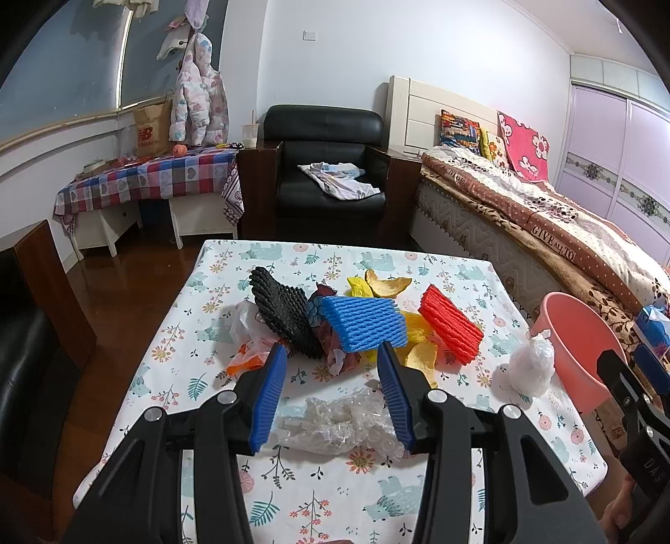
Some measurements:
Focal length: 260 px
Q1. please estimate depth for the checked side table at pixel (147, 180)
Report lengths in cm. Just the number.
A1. 99.5

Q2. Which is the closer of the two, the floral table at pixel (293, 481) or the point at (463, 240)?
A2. floral table at pixel (293, 481)

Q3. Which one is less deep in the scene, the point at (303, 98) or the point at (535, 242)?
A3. point at (535, 242)

